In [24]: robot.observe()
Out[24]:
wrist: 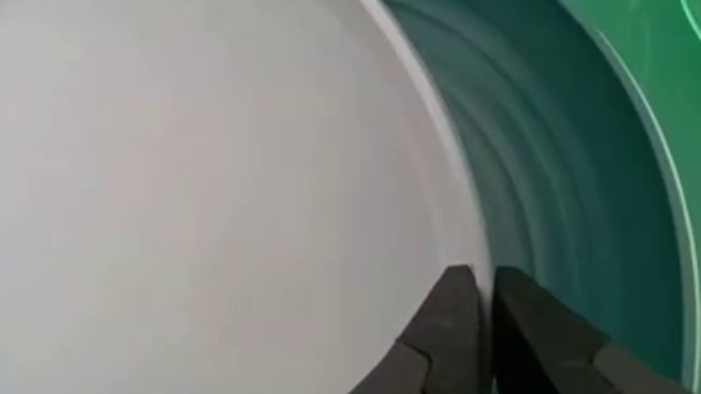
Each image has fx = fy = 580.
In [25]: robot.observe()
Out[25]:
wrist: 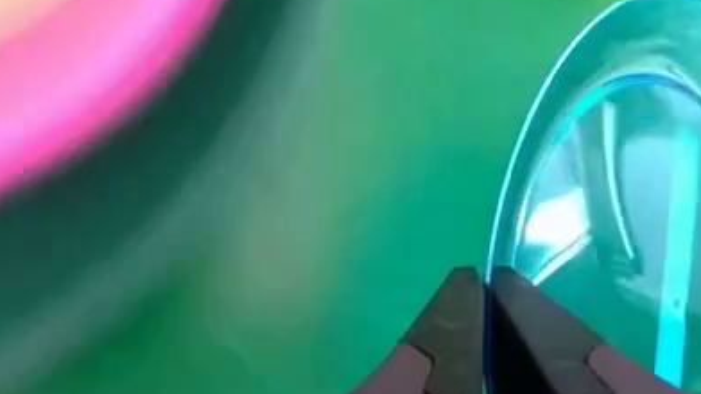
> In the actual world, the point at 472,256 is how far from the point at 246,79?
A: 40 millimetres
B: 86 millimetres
B: 86 millimetres
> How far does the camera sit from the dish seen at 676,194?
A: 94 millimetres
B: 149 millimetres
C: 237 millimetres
B: 149 millimetres
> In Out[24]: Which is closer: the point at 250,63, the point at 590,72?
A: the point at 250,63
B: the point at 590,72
A: the point at 250,63
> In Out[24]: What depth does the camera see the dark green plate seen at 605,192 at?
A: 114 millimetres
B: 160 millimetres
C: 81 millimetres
B: 160 millimetres
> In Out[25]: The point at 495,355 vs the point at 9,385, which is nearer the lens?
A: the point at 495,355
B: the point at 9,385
A: the point at 495,355
